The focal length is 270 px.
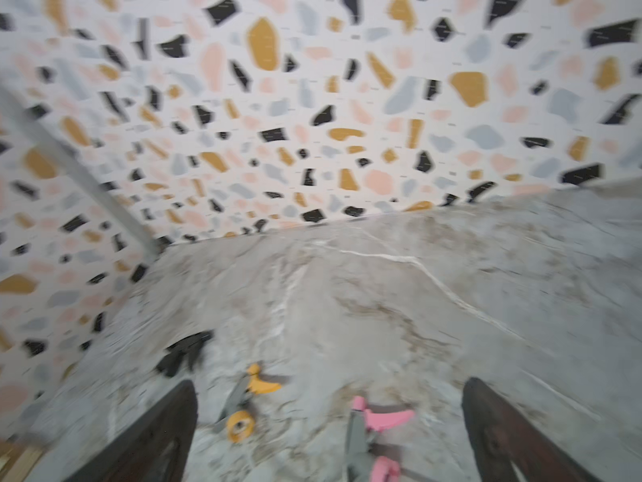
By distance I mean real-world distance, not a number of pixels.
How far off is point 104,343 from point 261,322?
39.7cm

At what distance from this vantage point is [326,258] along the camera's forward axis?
0.530 meters

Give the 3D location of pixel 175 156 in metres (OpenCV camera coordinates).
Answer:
(-0.320, -0.175, 0.608)

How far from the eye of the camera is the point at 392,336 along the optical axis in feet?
1.231

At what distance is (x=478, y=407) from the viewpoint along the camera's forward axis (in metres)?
0.084

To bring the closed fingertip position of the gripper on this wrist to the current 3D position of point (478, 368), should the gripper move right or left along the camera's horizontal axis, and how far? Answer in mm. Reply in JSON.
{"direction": "right", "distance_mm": 181}

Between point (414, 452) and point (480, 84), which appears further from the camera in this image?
point (480, 84)

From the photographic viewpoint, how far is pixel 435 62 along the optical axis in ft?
1.264

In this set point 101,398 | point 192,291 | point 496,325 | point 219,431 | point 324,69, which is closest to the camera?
point 496,325

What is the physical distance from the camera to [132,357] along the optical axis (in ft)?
1.784

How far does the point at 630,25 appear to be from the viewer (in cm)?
31.1

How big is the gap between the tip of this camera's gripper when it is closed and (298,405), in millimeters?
307

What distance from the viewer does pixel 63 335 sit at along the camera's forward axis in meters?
0.648

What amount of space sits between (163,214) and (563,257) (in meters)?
0.860

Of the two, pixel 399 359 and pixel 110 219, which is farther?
pixel 110 219

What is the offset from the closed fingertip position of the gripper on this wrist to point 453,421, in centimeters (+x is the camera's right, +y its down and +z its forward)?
(13.9, 13.1, 19.1)

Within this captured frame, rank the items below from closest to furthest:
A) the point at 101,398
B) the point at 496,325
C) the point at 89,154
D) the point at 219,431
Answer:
the point at 496,325 → the point at 219,431 → the point at 101,398 → the point at 89,154

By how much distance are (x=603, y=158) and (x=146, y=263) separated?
1.069 metres

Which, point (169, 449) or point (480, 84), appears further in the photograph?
point (480, 84)

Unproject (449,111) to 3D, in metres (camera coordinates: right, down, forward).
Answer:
(0.206, -0.193, 0.423)

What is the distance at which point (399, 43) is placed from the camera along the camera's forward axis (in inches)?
15.02

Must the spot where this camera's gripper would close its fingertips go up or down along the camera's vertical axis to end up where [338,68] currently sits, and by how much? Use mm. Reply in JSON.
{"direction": "up", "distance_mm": 303}

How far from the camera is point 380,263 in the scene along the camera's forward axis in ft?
1.544

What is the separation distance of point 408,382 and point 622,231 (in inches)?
13.79

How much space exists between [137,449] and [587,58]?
552 millimetres

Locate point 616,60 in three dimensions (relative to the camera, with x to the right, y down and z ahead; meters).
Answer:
(0.384, -0.218, 0.334)

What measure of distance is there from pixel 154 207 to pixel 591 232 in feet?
2.992
